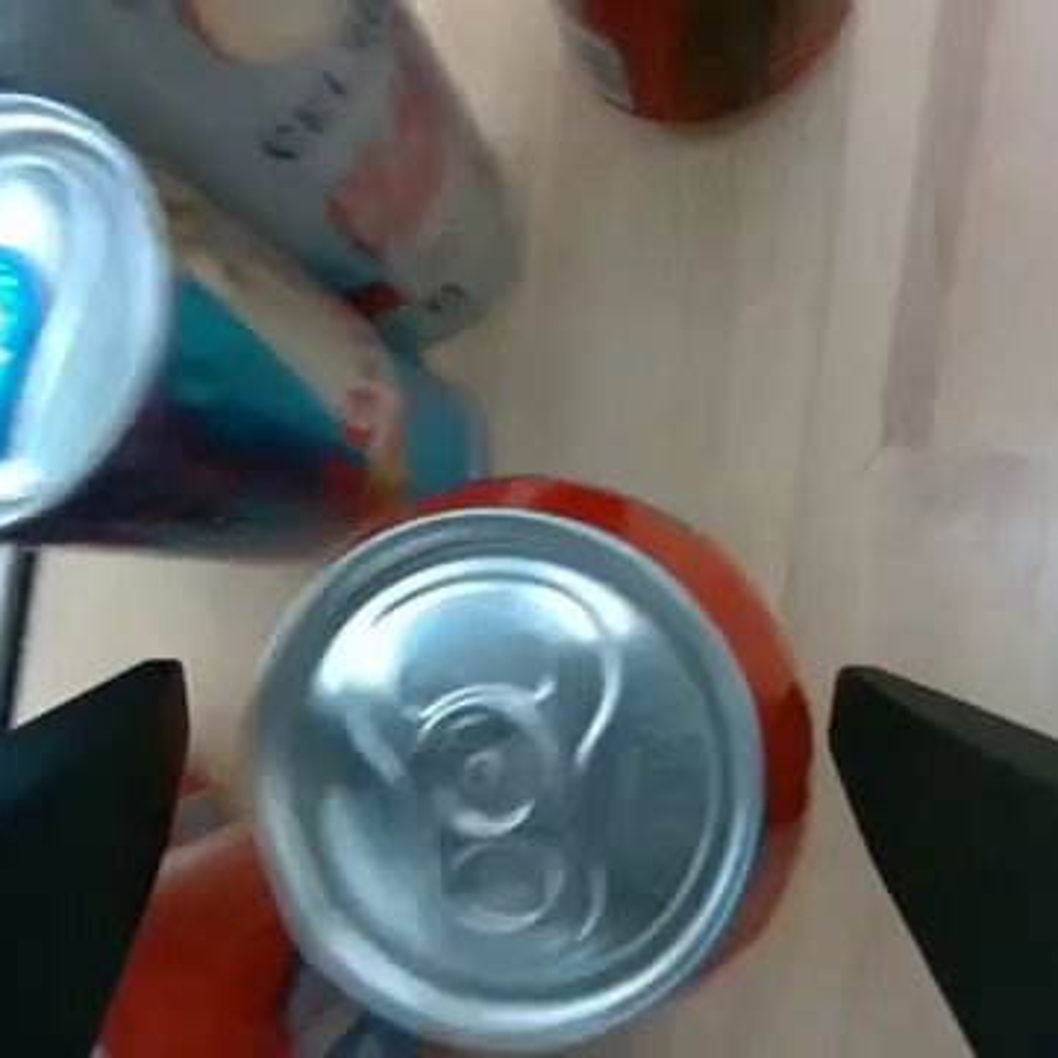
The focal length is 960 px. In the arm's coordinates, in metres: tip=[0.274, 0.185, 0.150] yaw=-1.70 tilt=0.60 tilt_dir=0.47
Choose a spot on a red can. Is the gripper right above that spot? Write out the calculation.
Red can: pixel (504, 771)
Spot straight below the gripper: (513, 703)
Gap right in the picture ~ 0.003 m
Gap up in the picture ~ -0.006 m
Picture right, in the arm's axes = (cos(yaw), sin(yaw)) = (cos(-1.70), sin(-1.70)) = (-0.129, -0.992)
Picture up, in the arm's axes = (-sin(yaw), cos(yaw)) = (0.992, -0.129)
Move = gap right * picture right + gap up * picture up = 0.003 * (-0.129, -0.992) + (-0.006) * (0.992, -0.129) = (-0.006, -0.002) m
Target = tip + move = (0.274, 0.185) + (-0.006, -0.002) = (0.268, 0.183) m
Length of the move = sqrt((-0.006)**2 + (-0.002)**2) = 0.006 m
Lined up (within 0.02 m)? 0.006 < 0.02, so yes
